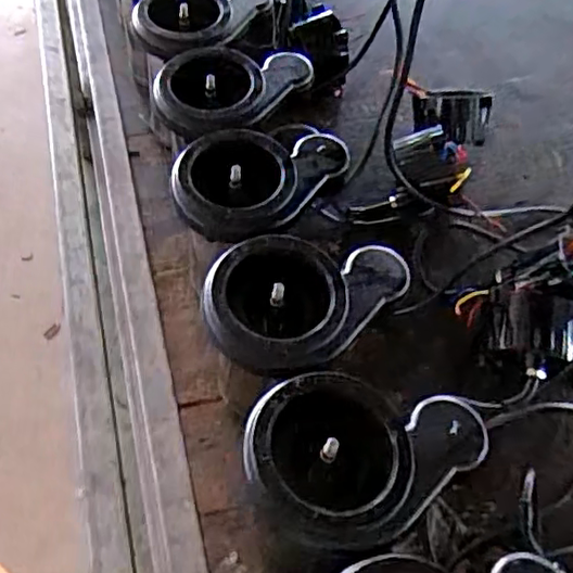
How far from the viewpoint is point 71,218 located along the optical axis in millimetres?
820

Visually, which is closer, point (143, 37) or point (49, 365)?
point (143, 37)

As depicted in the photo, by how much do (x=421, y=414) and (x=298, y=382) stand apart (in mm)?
89

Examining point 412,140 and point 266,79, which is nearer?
point 266,79

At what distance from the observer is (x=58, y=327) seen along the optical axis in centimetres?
154.8

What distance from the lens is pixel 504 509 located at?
0.673 m

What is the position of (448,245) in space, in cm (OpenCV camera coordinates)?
(17.8, -4.8, 77.0)

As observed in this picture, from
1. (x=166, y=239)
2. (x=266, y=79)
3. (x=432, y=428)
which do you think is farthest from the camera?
(x=166, y=239)

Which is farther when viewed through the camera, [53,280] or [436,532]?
[53,280]

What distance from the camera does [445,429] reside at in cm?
50.0

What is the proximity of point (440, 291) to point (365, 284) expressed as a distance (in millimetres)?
208

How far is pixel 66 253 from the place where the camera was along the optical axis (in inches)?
29.69

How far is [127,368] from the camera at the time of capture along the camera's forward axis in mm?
683

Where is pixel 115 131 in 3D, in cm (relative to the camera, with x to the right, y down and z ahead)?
(-23.0, -20.8, 86.1)

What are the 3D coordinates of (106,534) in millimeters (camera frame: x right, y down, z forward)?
(-159, 216, 594)

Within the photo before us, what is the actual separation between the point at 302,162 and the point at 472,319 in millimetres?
240

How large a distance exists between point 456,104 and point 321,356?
45.5 cm

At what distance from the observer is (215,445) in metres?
0.658

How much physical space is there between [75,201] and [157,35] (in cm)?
24.7

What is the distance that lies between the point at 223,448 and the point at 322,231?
0.288m

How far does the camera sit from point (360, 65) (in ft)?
2.986

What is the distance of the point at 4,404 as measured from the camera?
57.61 inches

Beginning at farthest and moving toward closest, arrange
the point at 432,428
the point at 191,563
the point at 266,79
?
the point at 266,79 > the point at 191,563 > the point at 432,428
